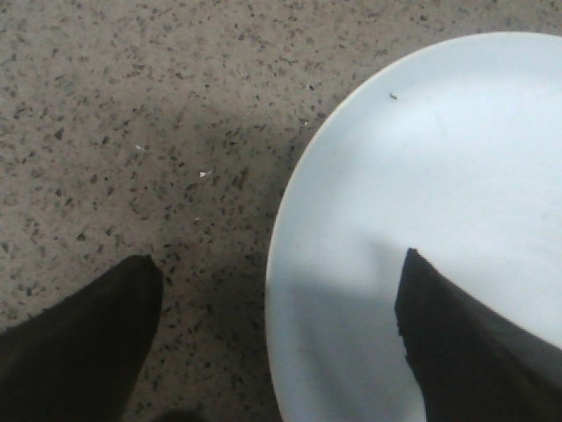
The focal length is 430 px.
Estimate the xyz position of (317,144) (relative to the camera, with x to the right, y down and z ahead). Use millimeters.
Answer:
(12, -15, 142)

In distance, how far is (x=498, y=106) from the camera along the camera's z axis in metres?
0.17

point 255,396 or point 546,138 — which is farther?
point 546,138

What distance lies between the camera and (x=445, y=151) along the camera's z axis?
0.17 meters

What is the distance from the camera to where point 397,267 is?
0.504ft

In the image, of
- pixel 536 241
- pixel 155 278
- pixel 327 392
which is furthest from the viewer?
pixel 536 241

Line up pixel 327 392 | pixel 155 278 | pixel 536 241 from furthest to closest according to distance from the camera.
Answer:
pixel 536 241 > pixel 327 392 > pixel 155 278

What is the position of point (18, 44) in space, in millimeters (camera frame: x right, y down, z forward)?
(-98, -55, 162)

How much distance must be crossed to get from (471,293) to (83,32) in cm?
17.3

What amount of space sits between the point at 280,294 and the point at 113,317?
5.7 centimetres

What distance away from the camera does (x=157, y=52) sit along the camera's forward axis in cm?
16.6

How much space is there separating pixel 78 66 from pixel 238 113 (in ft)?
0.20

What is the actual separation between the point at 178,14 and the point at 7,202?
0.306ft

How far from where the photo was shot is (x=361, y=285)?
0.15m

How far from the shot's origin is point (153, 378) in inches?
5.42

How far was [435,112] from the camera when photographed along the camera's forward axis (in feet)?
0.54

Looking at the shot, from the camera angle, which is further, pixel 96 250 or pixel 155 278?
pixel 96 250

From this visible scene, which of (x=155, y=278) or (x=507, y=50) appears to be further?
(x=507, y=50)

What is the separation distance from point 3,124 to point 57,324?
10.8cm

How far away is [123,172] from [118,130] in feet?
0.05

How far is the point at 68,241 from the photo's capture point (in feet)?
0.48

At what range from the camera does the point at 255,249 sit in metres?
0.15

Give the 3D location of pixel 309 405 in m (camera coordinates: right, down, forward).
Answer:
(0.008, 0.065, 0.131)
